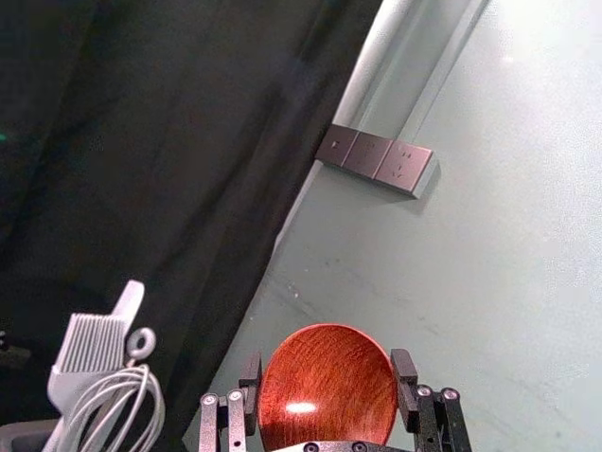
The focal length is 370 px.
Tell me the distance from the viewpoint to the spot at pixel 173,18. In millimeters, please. 670
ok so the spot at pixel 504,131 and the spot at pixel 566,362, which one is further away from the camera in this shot spot at pixel 504,131
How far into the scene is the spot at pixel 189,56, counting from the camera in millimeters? 708
